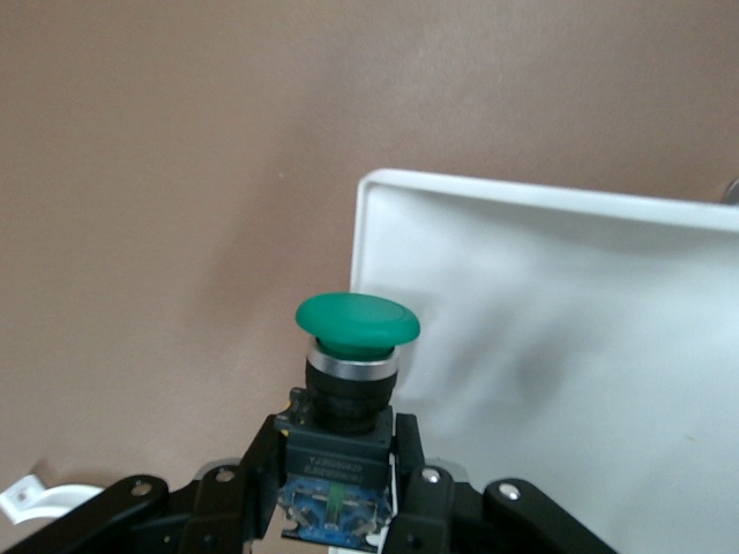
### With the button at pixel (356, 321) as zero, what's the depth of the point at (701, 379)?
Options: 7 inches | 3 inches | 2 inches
3 inches

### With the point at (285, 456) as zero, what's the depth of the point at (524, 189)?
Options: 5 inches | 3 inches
3 inches

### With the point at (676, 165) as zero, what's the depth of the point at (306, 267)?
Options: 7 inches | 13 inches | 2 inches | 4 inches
2 inches

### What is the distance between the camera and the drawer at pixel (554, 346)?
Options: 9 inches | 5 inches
9 inches

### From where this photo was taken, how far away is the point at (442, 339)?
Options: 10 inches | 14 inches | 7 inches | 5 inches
10 inches

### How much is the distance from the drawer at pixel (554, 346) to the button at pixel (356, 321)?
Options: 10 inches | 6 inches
6 inches

